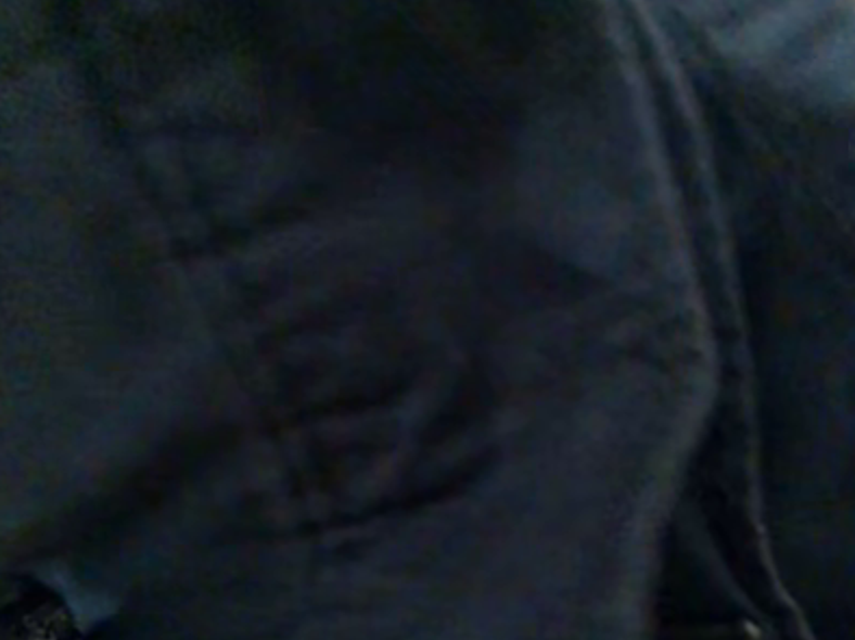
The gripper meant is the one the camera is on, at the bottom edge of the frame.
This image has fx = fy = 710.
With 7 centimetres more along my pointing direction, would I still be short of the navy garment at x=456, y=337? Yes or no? no
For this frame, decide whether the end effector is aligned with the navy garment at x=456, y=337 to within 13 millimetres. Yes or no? no
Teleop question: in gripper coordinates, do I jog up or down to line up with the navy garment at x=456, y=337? up
